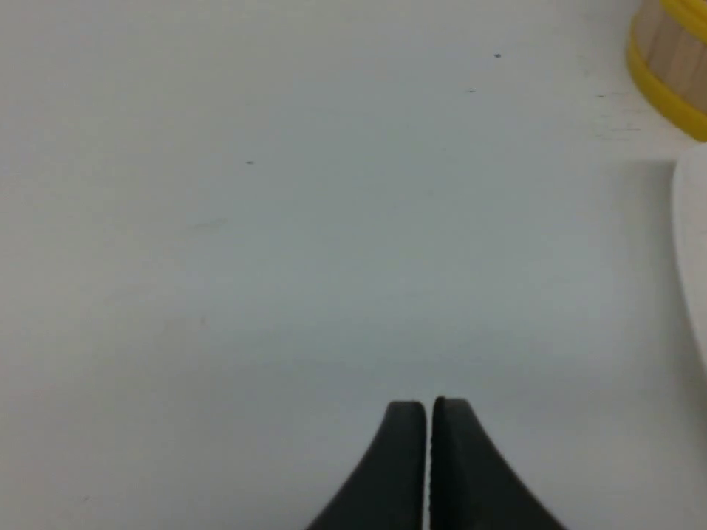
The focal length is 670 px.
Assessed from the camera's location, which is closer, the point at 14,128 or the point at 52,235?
the point at 52,235

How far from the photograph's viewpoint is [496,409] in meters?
0.256

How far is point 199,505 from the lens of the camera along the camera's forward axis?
23.2 cm

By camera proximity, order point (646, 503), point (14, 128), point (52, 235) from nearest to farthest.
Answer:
point (646, 503), point (52, 235), point (14, 128)

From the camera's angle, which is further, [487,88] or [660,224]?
[487,88]

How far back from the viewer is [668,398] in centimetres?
25.8

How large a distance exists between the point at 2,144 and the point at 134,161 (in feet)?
0.233

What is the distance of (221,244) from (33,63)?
0.671ft

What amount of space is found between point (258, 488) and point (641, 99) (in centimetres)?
32.7

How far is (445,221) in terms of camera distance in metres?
0.329

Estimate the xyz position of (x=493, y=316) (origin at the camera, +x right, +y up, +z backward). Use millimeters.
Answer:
(61, -22, -288)

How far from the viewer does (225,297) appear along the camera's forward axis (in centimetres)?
29.6

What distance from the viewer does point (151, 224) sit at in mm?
327

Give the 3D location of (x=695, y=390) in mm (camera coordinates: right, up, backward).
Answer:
(138, -51, -261)

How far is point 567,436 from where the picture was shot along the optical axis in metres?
0.247

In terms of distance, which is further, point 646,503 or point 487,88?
point 487,88

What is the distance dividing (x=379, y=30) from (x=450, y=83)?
0.077 metres

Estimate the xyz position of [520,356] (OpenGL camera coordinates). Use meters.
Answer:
(0.069, -0.038, -0.273)

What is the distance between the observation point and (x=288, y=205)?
337 millimetres

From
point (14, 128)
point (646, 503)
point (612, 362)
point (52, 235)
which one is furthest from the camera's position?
point (14, 128)

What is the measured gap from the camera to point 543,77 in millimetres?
421

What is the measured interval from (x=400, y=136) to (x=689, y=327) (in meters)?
0.183

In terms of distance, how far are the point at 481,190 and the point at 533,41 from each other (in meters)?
0.166
